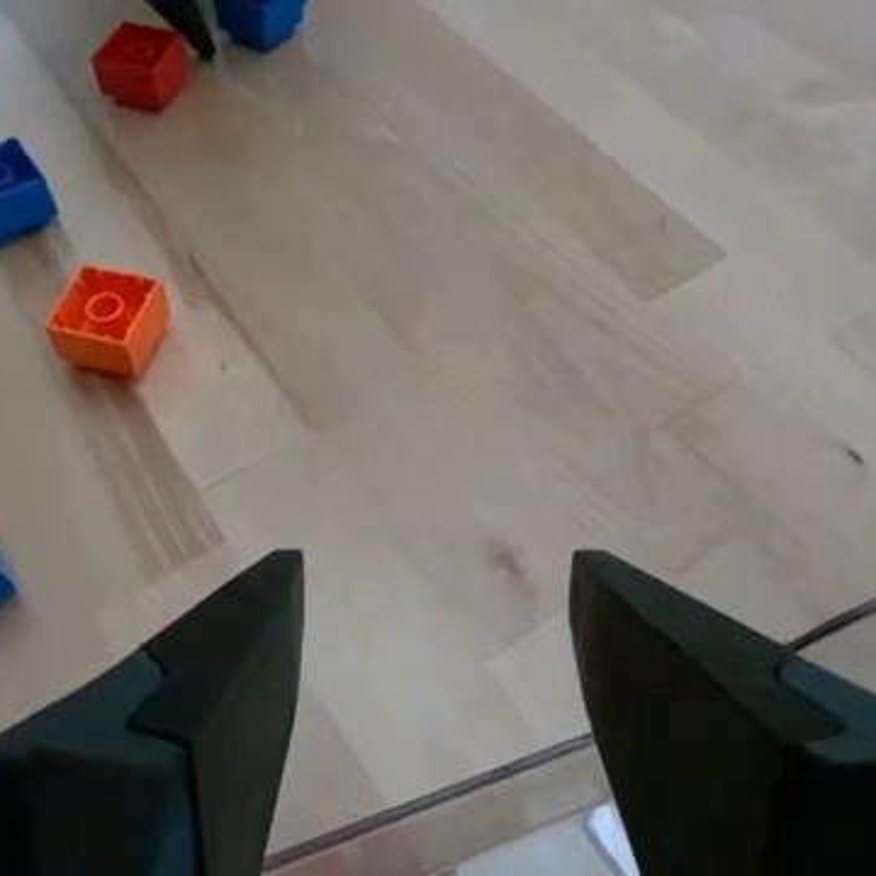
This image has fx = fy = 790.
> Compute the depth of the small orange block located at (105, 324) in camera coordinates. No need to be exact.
approximately 28 cm
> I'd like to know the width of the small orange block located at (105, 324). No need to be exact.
approximately 4 cm
